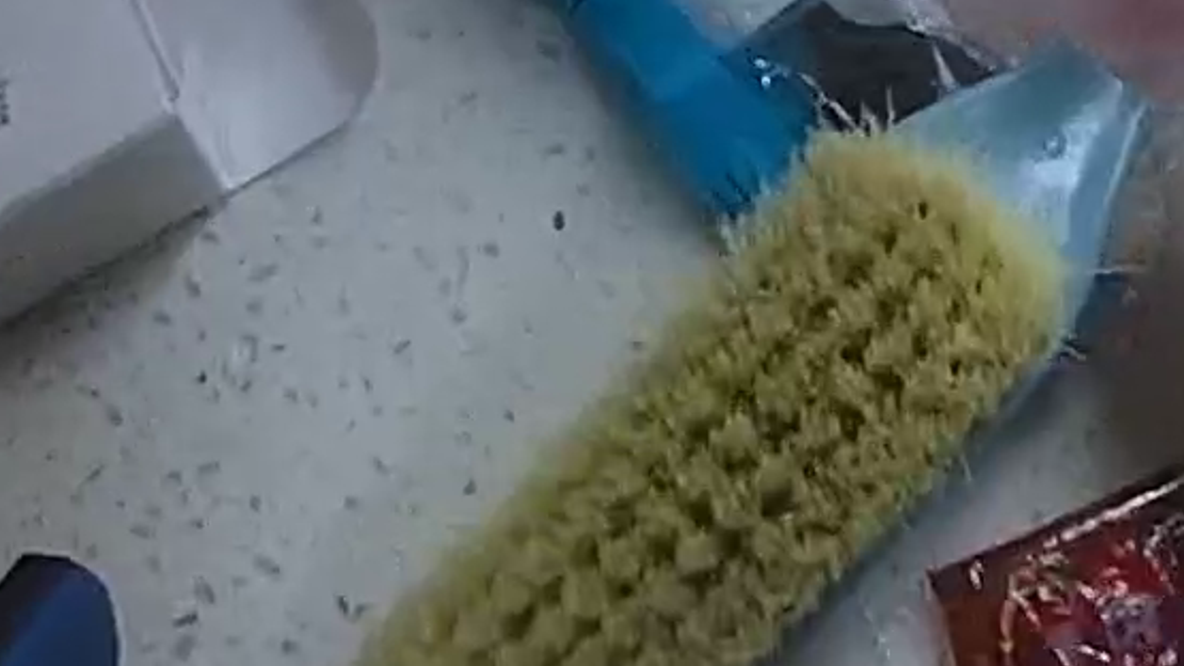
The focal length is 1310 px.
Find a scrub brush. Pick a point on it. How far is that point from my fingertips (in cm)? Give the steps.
Where the fingertips would meet: at (639, 530), depth ≈ 13.1 cm
Scrub brush: at (726, 485), depth ≈ 12.8 cm
Forward = object depth - fingertip depth = 12.8 - 13.1 = -0.3 cm
Right of the fingertips ≈ 0.9 cm
Down from the fingertips ≈ -0.5 cm
Total distance = √(forward² + right² + down²) = √((-0.3)² + 0.9² + (-0.5)²) = 1.1 cm
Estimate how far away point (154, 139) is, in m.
0.15
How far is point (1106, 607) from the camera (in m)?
0.15
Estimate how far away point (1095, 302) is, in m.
0.17
